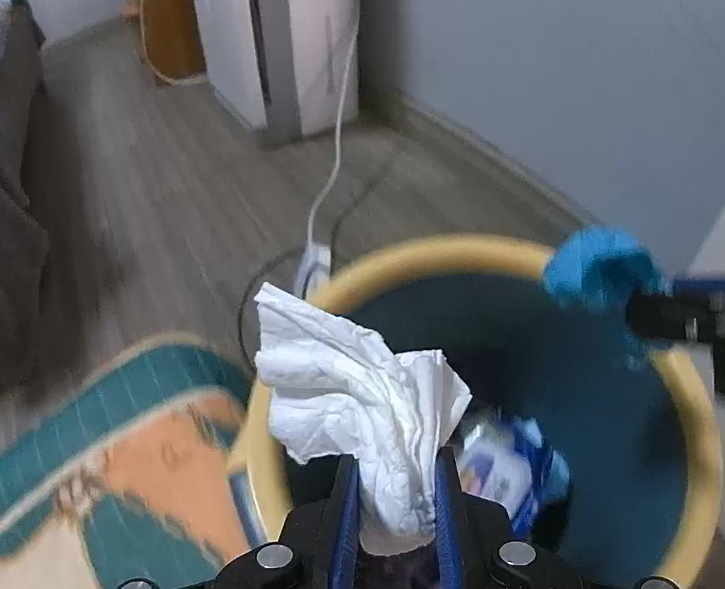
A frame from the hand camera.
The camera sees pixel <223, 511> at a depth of 20.9 centimeters.
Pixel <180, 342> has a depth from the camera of 30.0 centimeters.
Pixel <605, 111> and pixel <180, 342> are 55.2 centimeters apart.
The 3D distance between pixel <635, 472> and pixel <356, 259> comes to 48.6 centimeters.
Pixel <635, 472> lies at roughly 25.2 centimeters from the camera.
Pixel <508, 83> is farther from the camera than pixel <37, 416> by 12.1 centimeters.
